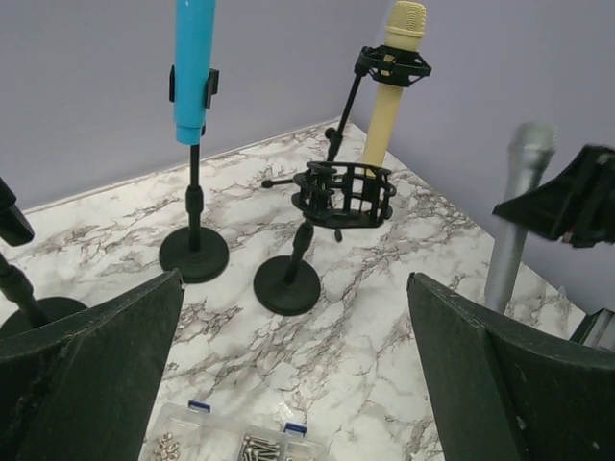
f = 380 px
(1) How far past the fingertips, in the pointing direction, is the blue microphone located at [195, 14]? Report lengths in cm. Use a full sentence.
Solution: In the gripper's forward direction, the gap from the tips to the blue microphone located at [195, 14] measures 28.1 cm.
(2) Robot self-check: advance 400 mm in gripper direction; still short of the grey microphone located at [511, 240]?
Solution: no
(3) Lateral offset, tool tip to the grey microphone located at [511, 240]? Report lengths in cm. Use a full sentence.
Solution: To line the gripper up with the grey microphone located at [511, 240], it needs to move 24.1 cm right.
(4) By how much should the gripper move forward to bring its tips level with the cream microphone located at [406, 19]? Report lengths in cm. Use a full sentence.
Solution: Along the gripper's pointing direction, the cream microphone located at [406, 19] lies ahead of the fingertips by 40.7 cm.
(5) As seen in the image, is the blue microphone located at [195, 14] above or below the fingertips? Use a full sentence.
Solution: In the image, the blue microphone located at [195, 14] is above the fingertips.
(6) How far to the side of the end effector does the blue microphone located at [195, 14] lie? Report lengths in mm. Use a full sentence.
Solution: The side-to-side move that centers the gripper on the blue microphone located at [195, 14] is 95 mm left.
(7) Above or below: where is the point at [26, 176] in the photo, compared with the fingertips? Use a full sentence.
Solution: The point at [26, 176] appears above the fingertips in the photo.
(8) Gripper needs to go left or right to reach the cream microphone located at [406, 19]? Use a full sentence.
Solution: Relative to my fingers, the cream microphone located at [406, 19] is on my right.
